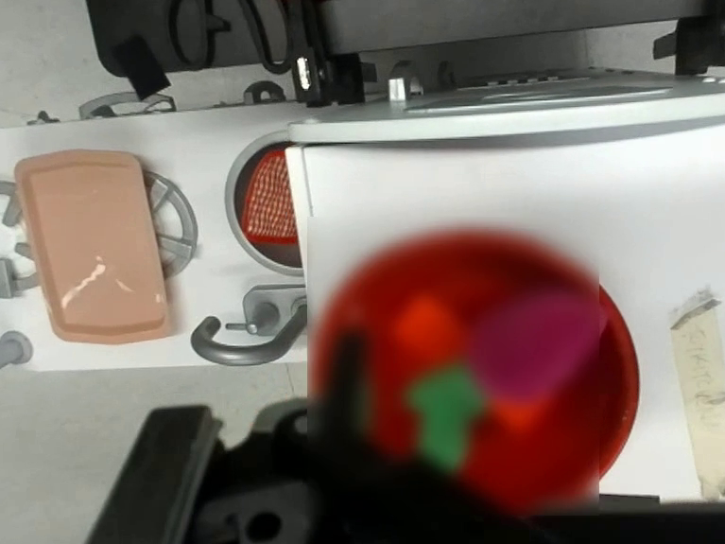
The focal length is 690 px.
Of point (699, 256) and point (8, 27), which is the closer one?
point (699, 256)

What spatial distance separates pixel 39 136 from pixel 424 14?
1.822 ft

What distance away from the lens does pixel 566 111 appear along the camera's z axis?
29.2 cm

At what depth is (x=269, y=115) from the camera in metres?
0.772

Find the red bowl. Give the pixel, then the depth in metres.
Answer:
[619, 385], 0.317 metres

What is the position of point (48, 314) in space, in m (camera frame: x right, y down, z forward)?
(-0.370, 0.051, 0.871)

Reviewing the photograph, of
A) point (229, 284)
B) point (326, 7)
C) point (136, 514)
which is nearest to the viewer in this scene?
point (136, 514)

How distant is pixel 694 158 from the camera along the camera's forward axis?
12.99 inches

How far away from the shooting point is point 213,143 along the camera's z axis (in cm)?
79.2

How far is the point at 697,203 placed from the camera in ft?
1.101

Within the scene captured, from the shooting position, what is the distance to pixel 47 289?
33.88 inches

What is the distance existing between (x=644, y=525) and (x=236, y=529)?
0.188ft

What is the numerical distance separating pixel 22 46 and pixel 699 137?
1.286 m

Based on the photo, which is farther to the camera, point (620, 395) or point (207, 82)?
point (207, 82)

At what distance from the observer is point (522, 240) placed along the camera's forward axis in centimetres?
30.9

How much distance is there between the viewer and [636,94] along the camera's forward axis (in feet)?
1.068

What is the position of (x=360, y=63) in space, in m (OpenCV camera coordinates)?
(-0.001, -0.165, 0.554)

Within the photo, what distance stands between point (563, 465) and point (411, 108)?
8.38 inches
